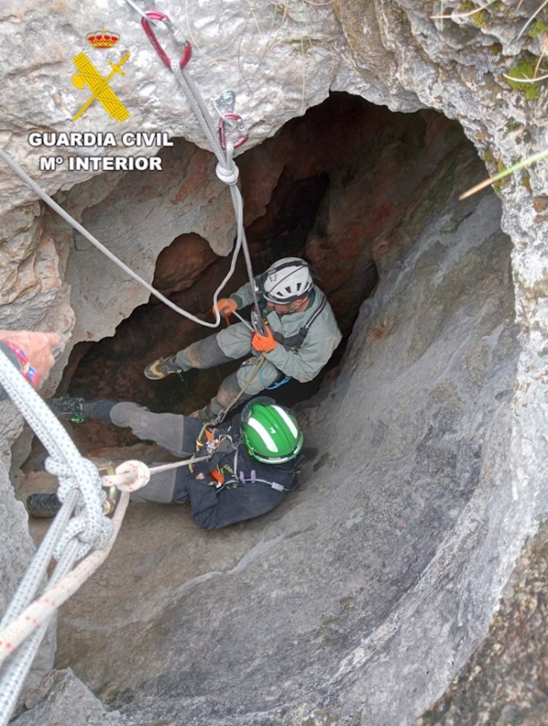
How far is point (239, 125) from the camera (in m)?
3.045
